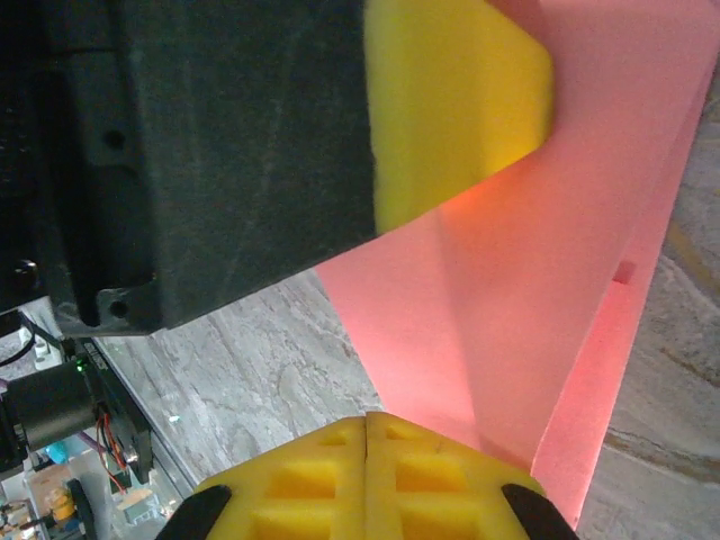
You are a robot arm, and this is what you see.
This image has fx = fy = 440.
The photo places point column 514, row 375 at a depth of 10 cm.
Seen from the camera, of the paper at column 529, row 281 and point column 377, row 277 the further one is point column 377, row 277.
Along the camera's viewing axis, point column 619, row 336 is 8 cm out.
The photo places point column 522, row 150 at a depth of 7 cm.
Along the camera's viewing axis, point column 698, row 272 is 7 cm out.
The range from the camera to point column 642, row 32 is 7 cm.
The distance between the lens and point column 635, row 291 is 8 cm.
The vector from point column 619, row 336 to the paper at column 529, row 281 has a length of 2 cm.
